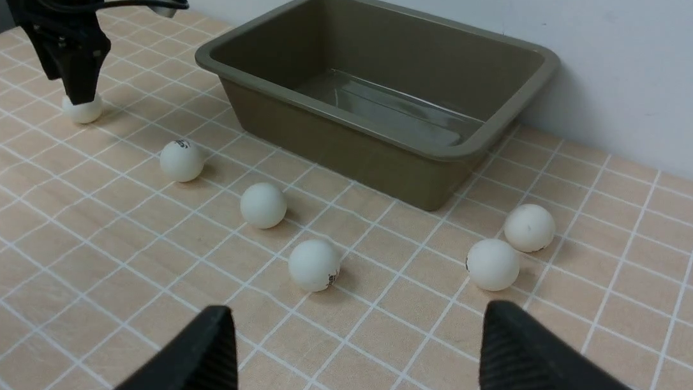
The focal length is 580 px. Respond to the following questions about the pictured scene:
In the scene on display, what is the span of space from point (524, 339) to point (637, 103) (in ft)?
1.757

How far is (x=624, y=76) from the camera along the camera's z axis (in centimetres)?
55.1

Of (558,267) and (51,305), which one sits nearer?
(51,305)

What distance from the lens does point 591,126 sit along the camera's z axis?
59.7 cm

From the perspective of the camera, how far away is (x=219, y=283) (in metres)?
0.458

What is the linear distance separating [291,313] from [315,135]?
0.175 m

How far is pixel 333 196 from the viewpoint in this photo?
53.8 cm

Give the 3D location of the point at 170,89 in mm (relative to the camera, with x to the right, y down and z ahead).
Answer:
(-209, -126, 685)

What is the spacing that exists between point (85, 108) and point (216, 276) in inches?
11.00

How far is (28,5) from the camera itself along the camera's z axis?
499 mm

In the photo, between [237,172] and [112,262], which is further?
[237,172]

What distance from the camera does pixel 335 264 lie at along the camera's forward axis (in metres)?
0.439

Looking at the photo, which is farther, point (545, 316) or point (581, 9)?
point (581, 9)

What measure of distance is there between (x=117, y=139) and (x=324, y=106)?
0.249 metres

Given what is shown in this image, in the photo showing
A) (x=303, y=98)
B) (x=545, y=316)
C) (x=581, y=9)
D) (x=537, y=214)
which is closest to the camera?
(x=545, y=316)

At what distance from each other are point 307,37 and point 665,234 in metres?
0.427

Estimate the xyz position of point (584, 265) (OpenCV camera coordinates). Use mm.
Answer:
(193, 58, 475)

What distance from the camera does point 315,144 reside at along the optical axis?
21.62 inches

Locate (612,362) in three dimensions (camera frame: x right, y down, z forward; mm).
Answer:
(185, 116, 406)

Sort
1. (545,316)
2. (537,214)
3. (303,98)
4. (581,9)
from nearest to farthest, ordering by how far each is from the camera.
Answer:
(545,316)
(537,214)
(303,98)
(581,9)

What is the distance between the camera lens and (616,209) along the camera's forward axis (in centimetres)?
52.9

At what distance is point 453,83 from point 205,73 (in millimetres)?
304

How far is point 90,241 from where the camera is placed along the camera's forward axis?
0.491 metres
